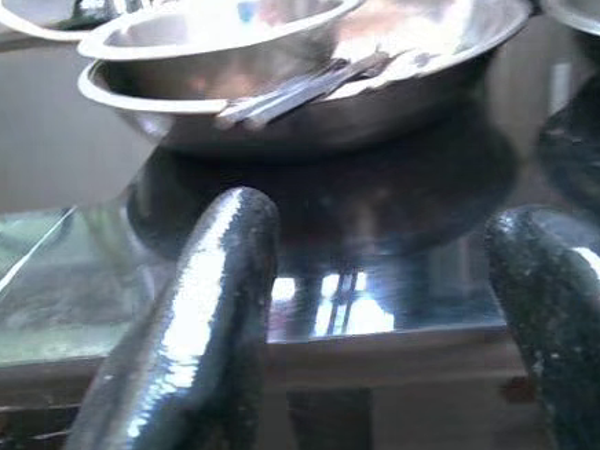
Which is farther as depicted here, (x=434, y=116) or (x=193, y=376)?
(x=434, y=116)

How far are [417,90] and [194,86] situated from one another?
3.49 inches

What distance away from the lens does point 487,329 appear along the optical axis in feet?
0.363

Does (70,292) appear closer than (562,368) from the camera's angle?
No

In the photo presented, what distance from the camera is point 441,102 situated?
7.49 inches

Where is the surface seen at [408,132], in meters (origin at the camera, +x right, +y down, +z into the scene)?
(0.039, -0.034, 0.200)

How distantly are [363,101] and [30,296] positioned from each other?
0.364 ft

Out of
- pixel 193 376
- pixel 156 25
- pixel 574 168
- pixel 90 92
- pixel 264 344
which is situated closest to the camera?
pixel 193 376

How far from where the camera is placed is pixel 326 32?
0.215 meters

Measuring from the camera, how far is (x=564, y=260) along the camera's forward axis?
0.073m

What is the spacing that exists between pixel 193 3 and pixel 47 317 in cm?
19.3

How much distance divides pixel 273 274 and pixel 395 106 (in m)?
0.107

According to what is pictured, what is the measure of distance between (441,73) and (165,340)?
0.142 metres

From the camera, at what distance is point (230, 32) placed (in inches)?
10.82

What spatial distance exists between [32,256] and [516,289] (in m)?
0.142

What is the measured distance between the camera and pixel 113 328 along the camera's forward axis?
135 millimetres

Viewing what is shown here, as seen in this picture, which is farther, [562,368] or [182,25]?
[182,25]

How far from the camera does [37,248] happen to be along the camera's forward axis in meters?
0.175

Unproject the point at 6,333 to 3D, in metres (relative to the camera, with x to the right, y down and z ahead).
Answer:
(-0.072, 0.026, 0.138)

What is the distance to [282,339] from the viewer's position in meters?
0.120

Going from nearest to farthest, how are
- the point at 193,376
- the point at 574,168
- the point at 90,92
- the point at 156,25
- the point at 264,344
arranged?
the point at 193,376 < the point at 264,344 < the point at 574,168 < the point at 90,92 < the point at 156,25

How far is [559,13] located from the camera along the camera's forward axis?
0.202m

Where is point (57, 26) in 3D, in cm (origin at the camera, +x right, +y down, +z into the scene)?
(-26.0, -21.3, 59.0)
